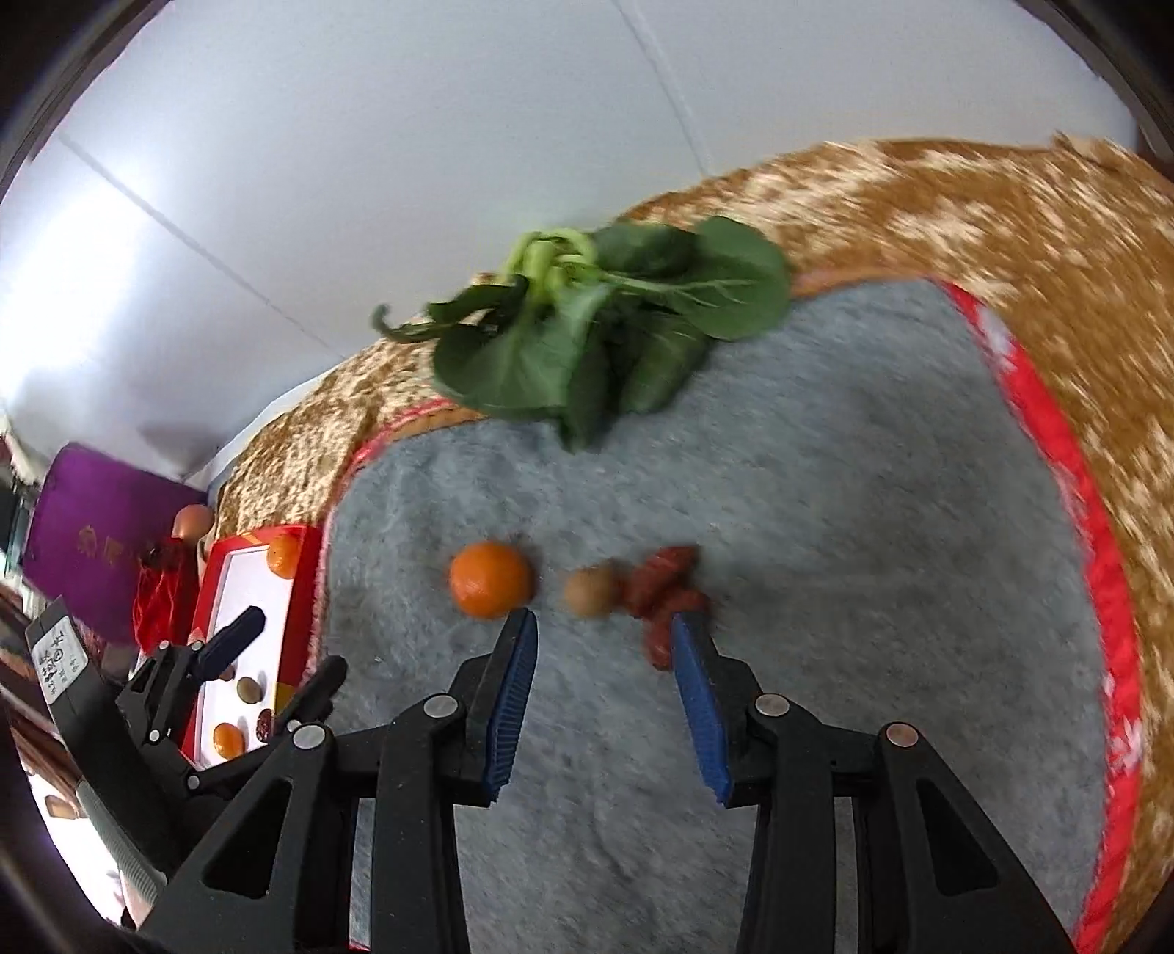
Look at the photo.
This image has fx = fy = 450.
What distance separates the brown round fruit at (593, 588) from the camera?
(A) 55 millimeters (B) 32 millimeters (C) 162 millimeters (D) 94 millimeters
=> (C)
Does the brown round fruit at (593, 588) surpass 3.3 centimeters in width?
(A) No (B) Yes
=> (A)
